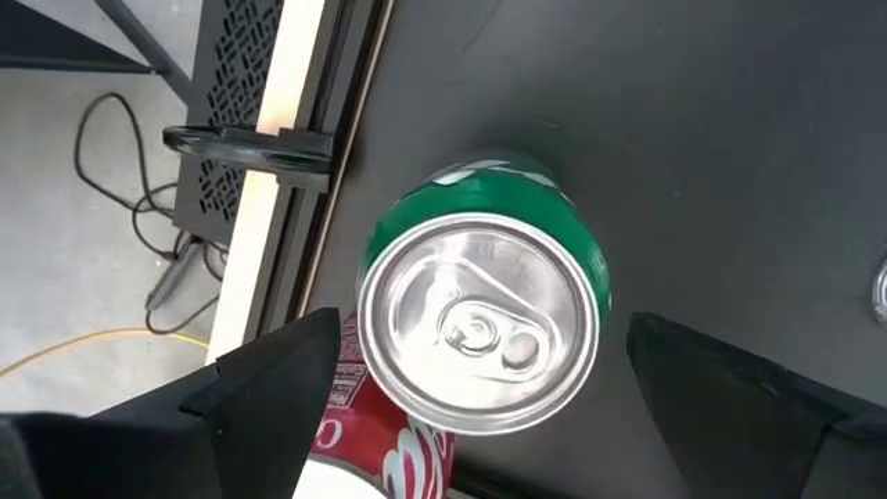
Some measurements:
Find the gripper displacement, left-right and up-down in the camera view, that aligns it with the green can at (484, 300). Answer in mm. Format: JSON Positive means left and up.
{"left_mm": 2, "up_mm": 13}
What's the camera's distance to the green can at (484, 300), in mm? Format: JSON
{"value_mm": 96}
